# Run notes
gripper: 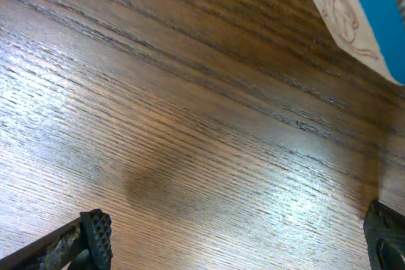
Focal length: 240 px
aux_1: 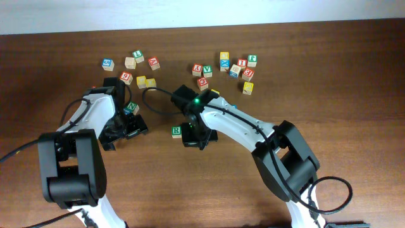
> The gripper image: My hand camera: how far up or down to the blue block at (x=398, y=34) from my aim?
7.0 cm up
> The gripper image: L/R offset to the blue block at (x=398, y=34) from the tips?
2.6 cm right
